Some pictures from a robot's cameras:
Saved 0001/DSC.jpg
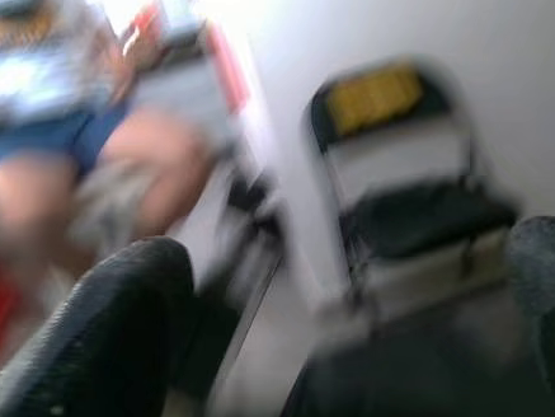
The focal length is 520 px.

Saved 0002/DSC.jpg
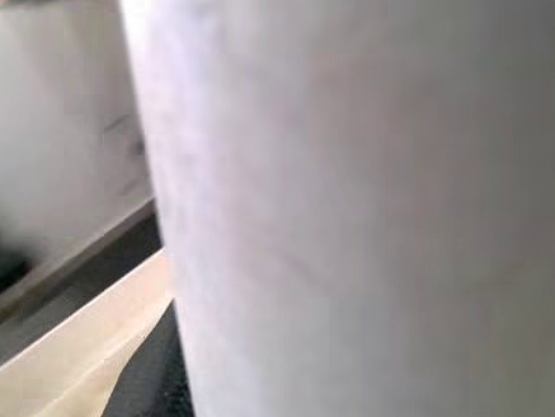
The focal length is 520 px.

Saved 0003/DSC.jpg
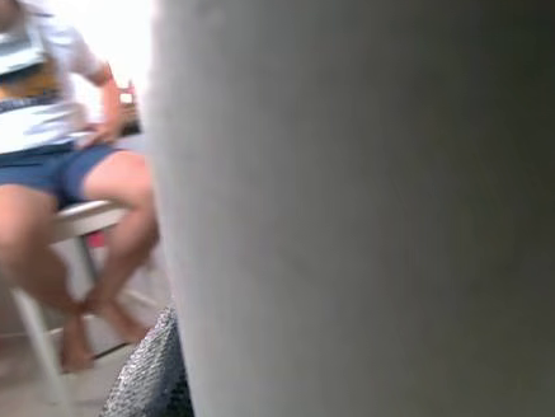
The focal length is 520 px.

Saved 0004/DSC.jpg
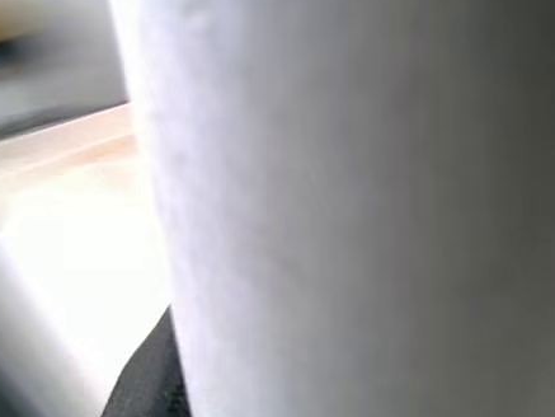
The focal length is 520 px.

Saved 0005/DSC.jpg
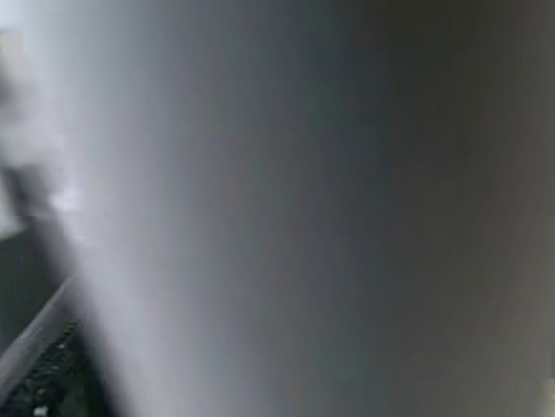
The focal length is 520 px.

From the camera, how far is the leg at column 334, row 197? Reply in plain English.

Depth: 45 millimeters.

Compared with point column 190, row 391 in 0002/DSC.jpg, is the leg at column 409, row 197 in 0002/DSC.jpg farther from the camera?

Nope

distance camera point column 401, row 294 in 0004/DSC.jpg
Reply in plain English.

Roughly 52 millimeters.

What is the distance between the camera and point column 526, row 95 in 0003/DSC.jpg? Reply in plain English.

It's 43 millimeters away.

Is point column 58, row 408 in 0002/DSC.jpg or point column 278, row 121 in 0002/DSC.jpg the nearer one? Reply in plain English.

point column 278, row 121 in 0002/DSC.jpg

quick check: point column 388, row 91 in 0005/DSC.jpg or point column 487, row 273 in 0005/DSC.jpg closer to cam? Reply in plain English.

The closer one is point column 388, row 91 in 0005/DSC.jpg.

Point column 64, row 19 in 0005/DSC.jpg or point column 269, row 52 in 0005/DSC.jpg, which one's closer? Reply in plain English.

Point column 269, row 52 in 0005/DSC.jpg is nearer.

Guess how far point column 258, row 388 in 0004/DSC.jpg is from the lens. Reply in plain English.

The camera is 62 millimeters from point column 258, row 388 in 0004/DSC.jpg.

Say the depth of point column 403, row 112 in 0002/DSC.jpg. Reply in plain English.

I'd estimate 43 millimeters.

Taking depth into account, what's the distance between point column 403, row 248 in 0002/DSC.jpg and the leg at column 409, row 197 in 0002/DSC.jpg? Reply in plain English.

I'd say 5 millimeters.

